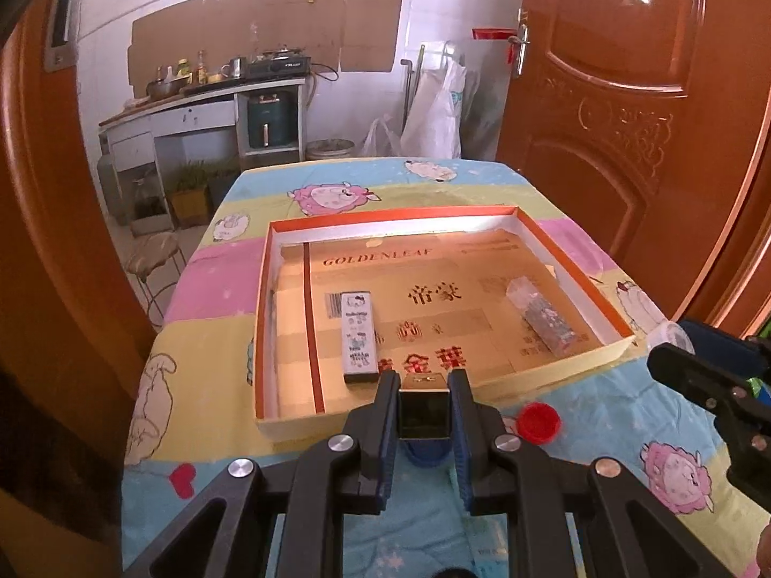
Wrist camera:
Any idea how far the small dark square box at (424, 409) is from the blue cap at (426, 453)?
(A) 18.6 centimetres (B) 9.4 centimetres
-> B
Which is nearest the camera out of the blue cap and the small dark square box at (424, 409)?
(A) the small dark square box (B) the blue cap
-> A
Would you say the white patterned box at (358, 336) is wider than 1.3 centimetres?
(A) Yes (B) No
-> A
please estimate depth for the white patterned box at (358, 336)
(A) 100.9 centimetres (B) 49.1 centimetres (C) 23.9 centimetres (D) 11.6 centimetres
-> C
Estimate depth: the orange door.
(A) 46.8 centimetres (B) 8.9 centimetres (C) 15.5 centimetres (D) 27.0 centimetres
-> A
